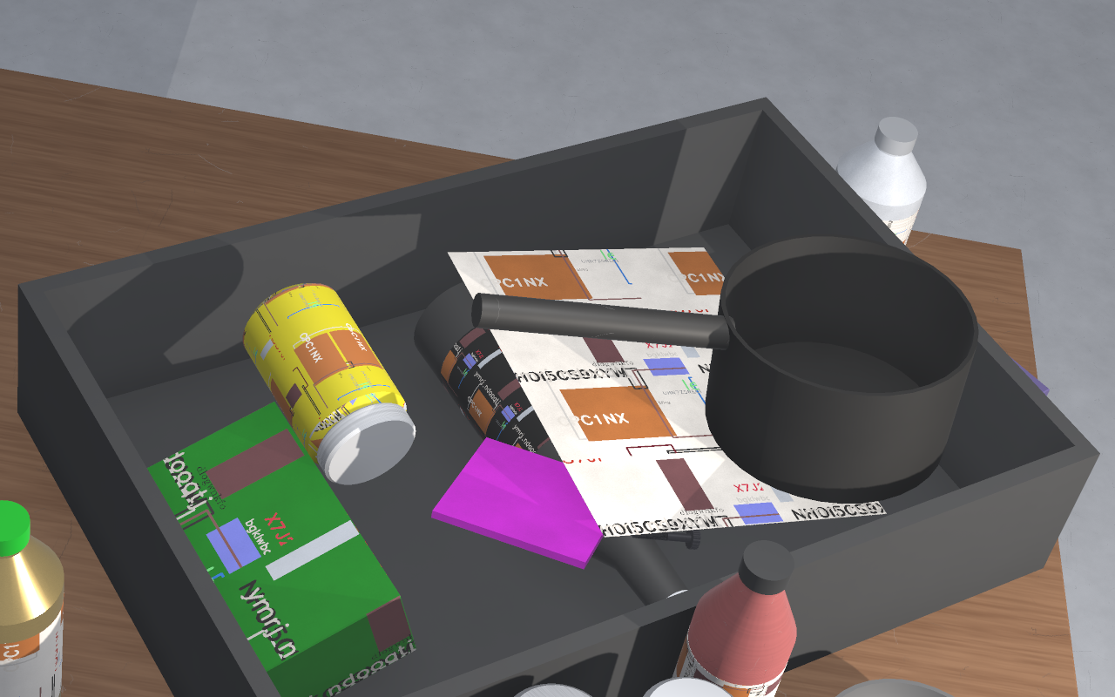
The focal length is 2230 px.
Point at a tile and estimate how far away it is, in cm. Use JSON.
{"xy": [522, 504], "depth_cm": 140.6}
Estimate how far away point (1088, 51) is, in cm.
347.6
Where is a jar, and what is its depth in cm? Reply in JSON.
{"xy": [328, 382], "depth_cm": 139.0}
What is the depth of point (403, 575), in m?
1.464
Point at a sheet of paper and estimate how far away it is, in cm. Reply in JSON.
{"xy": [632, 393], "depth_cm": 150.8}
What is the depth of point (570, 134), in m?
3.105
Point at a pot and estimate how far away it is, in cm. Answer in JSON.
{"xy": [816, 336], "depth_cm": 157.1}
